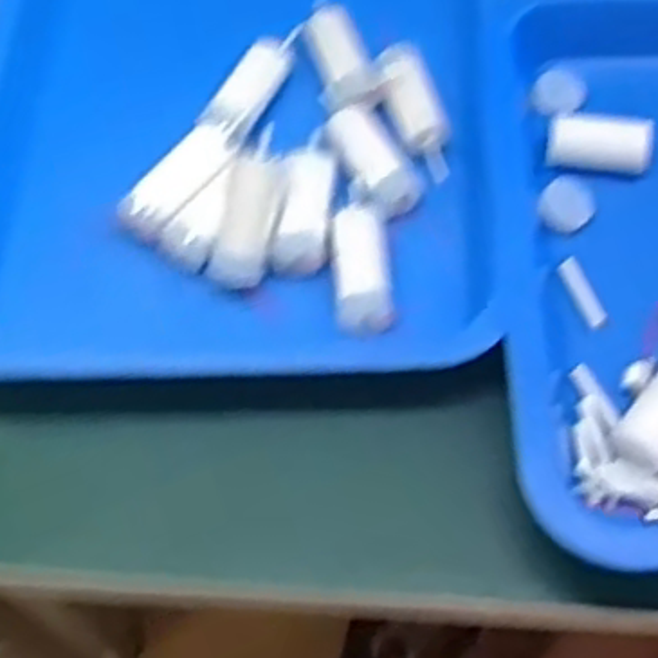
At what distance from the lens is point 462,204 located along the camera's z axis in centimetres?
42.1

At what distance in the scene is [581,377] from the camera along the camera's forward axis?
386mm

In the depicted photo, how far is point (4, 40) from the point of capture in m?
0.465

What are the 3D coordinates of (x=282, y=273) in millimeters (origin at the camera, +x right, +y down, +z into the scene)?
(-18, -22, 416)

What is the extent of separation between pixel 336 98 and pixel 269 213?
0.228 feet

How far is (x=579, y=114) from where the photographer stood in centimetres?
43.8

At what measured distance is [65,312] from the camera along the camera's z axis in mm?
416

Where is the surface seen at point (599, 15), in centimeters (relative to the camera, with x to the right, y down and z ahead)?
(13.9, -16.2, 52.9)

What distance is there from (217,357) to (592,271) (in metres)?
0.148

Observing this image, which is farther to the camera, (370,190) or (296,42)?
(296,42)

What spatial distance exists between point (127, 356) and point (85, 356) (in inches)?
0.57

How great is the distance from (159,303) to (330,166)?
0.087 m

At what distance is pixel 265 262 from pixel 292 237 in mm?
14

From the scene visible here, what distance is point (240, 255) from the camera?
0.411 metres

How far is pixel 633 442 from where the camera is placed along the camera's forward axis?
1.180ft

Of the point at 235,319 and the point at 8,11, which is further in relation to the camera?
the point at 8,11

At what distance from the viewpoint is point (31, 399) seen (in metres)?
0.438

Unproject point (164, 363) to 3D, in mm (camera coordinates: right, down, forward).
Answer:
(-60, 12, 407)

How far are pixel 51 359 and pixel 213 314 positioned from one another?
60mm

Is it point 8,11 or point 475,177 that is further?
point 8,11

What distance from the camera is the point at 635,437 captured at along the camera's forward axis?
0.361 meters
